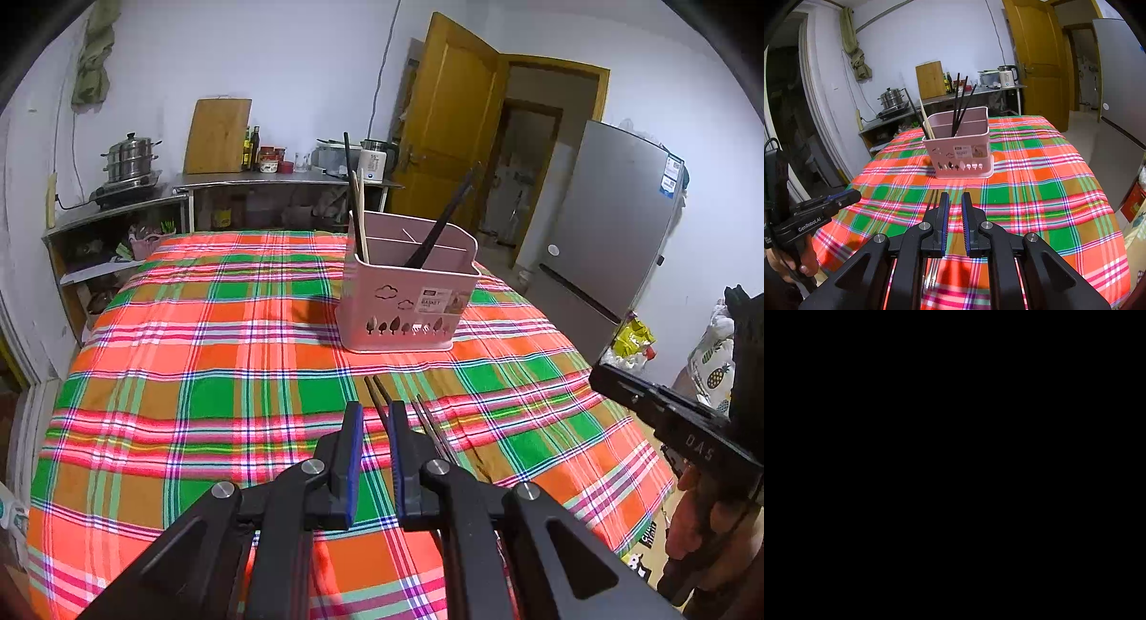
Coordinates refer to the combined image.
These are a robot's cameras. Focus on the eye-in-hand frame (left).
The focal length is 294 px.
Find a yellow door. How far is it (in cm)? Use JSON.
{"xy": [449, 119], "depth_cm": 147.4}
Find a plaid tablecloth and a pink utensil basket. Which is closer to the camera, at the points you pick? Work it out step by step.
Plaid tablecloth: at (200, 362), depth ≈ 26.7 cm
Pink utensil basket: at (411, 295), depth ≈ 31.5 cm
Depths: 26.7 < 31.5
Answer: plaid tablecloth
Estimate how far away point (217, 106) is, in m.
1.021
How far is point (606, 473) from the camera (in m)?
0.241
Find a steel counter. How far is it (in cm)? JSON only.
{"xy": [287, 179], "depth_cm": 119.7}
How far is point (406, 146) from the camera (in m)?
1.474
